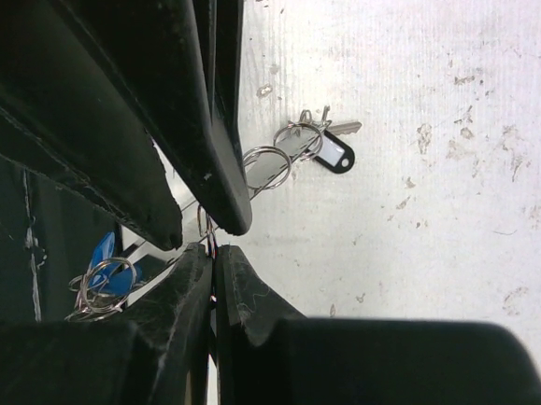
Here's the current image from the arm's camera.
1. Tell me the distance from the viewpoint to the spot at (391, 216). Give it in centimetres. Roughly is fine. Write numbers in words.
thirty-two centimetres
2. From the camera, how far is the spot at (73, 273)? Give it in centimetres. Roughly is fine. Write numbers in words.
twenty-nine centimetres
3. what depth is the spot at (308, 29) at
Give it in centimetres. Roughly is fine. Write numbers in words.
twenty-nine centimetres
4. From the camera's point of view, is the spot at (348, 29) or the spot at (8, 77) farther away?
the spot at (348, 29)
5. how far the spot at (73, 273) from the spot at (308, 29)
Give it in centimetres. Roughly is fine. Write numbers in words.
twenty-five centimetres
